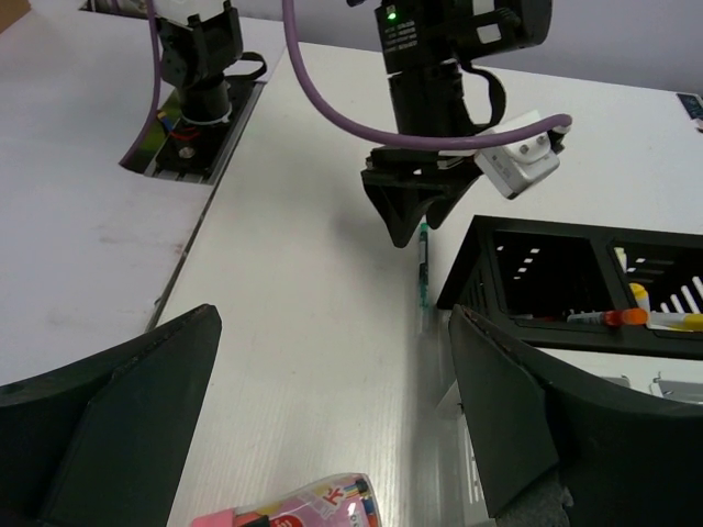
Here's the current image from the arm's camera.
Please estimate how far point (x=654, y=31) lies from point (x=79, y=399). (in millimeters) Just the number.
910
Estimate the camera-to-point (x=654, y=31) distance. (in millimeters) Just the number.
687
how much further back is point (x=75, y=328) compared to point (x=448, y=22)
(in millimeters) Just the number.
101
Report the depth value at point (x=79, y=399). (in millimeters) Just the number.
75
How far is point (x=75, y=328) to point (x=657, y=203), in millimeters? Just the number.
676
